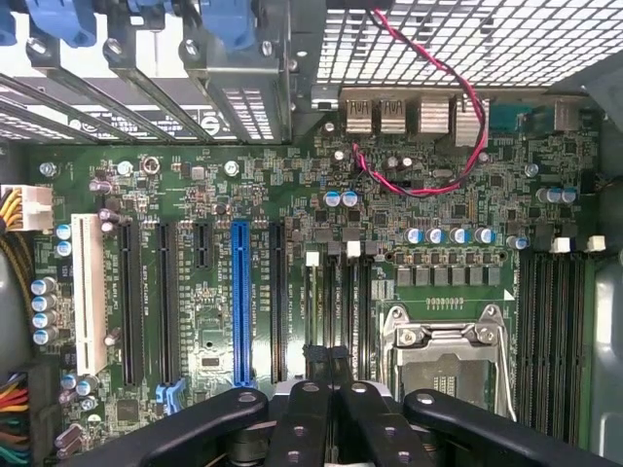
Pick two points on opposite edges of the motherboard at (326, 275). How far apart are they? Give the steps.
Real span ≈ 30.9 cm
Edge pixels: (53, 279), (592, 273)
Apparent span = √((592 - 53)² + (279 - 273)²) = 539 px
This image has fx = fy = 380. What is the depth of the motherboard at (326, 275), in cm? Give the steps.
Distance from the camera = focal length × real span / apparent span = 380 × 30.9 / 539 = 21.8 cm
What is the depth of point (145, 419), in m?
0.218
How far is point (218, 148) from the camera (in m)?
0.212
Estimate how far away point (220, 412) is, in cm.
9.2
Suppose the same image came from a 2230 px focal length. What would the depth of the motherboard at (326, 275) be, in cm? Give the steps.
Distance from the camera = focal length × real span / apparent span = 2230 × 30.9 / 539 = 127.8 cm
